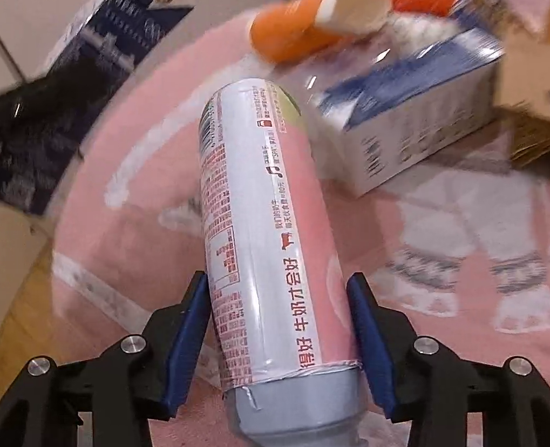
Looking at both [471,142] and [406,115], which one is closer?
[406,115]

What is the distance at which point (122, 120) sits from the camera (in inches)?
13.24

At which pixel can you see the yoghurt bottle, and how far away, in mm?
(272, 260), 105 mm

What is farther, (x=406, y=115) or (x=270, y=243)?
(x=406, y=115)

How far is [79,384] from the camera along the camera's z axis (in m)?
0.07

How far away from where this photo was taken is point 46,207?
136 millimetres

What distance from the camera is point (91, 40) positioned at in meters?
0.11

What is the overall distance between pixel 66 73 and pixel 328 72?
0.506ft

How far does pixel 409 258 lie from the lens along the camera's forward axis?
16.3 cm

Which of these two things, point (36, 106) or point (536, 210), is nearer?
point (36, 106)

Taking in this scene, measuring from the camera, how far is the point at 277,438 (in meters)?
0.08

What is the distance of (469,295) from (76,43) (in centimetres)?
21.4

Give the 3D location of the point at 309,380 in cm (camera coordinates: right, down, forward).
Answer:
(0.9, 4.4, 8.6)

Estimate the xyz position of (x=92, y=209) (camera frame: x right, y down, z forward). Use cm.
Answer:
(-16.3, -1.0, 26.5)

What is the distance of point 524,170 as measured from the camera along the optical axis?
6.46 inches

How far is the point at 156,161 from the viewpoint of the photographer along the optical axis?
0.27 m

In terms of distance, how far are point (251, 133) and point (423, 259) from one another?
0.349 feet

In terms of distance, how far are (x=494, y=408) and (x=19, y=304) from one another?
1894 mm
